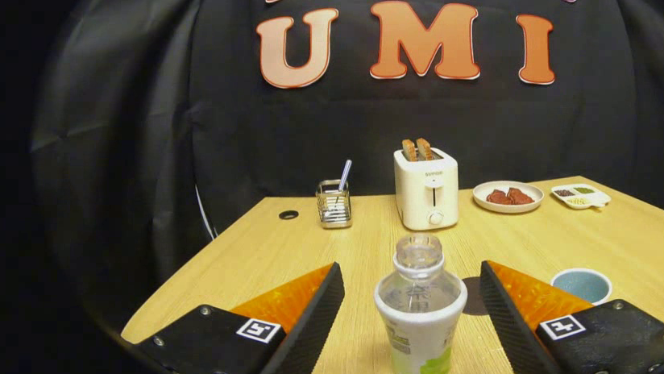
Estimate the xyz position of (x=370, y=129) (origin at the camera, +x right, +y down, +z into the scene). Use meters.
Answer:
(0.108, -0.193, 0.751)

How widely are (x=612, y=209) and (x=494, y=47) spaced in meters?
0.647

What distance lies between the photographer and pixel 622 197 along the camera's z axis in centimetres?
35.5

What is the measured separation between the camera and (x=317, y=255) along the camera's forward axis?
19.23 inches

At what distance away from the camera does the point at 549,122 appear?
0.613m

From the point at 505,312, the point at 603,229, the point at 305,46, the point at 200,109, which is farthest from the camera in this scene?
the point at 200,109

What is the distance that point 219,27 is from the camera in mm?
762

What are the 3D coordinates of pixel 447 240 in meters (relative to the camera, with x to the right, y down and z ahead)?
(0.211, 0.122, 0.459)

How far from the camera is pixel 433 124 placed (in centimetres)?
70.3

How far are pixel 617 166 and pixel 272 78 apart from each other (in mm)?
1351

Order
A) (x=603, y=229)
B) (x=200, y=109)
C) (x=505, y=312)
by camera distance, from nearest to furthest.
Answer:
(x=505, y=312) → (x=603, y=229) → (x=200, y=109)

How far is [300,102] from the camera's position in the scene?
2.569ft

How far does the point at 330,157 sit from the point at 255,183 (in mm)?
304

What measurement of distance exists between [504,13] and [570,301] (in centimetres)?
93.6

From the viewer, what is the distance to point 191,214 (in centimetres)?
88.3

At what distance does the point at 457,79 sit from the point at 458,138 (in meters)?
0.206

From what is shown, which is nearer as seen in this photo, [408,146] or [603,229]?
[603,229]

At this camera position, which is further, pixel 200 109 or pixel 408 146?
pixel 200 109

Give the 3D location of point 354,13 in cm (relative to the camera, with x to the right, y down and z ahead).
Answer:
(2.3, -60.4, 65.1)

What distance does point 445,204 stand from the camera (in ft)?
1.606

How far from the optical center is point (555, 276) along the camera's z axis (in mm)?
188

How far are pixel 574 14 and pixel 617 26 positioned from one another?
28.1cm
